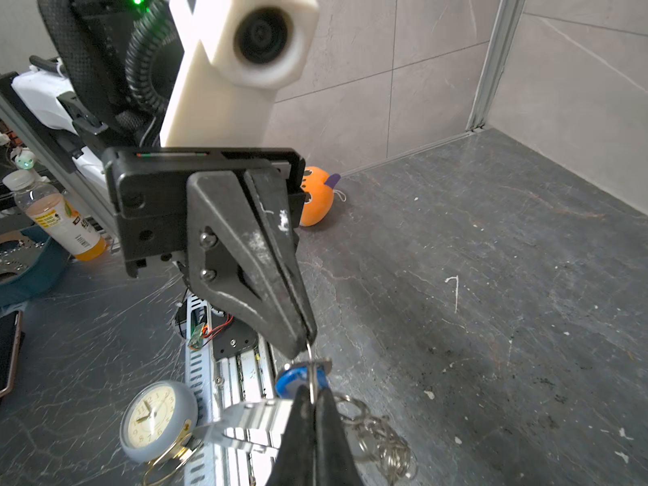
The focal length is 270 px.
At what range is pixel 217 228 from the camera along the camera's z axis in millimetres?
113

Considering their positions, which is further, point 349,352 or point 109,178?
point 349,352

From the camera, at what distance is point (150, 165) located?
0.111 metres

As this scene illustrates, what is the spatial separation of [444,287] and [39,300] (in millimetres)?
794

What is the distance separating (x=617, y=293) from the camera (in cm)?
42.8

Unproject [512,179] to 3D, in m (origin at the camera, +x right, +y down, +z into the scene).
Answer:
(0.419, -0.132, 0.619)

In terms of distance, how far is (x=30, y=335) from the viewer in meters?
0.493

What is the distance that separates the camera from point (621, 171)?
550 mm

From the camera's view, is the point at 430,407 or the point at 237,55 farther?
the point at 430,407

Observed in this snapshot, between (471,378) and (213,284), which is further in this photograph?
(471,378)

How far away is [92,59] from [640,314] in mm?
659

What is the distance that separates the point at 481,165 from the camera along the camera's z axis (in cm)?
66.4

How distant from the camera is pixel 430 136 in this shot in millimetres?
823

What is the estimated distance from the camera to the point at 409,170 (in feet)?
2.252

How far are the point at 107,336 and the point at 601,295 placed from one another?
2.666ft

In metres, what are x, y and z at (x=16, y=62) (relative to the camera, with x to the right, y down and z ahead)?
(-0.509, -0.282, 0.436)

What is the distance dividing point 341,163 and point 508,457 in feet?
2.157
